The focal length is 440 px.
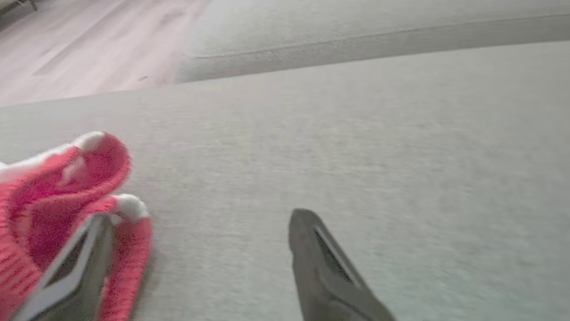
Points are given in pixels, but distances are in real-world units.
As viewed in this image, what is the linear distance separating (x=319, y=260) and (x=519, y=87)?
233 millimetres

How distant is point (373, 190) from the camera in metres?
0.212

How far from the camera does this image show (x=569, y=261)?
0.171 meters

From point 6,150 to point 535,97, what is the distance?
0.346 metres

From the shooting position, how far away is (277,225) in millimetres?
199

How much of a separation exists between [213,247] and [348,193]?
2.63 inches

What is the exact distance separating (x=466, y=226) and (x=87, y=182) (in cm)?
16.2

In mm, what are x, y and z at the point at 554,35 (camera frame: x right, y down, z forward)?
(251, -117, 479)

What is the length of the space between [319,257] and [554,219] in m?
0.133

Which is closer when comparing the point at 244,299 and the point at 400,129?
the point at 244,299

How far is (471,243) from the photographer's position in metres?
0.181

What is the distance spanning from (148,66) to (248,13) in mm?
1022

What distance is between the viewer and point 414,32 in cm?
49.6

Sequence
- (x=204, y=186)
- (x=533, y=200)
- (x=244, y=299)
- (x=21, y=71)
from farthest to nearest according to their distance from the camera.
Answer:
(x=21, y=71)
(x=204, y=186)
(x=533, y=200)
(x=244, y=299)

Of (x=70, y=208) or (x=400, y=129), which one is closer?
(x=70, y=208)

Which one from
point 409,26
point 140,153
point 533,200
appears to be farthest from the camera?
point 409,26

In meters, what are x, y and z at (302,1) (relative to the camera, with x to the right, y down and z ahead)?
(0.019, -0.194, 0.568)

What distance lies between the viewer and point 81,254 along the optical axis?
0.285 ft

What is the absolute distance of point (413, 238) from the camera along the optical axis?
18.6 centimetres

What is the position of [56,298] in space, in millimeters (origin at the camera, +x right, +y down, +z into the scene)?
(-42, 25, 74)

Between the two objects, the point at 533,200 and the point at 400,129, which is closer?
the point at 533,200

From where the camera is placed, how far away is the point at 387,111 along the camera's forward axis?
0.272 meters

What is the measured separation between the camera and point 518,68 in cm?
30.5
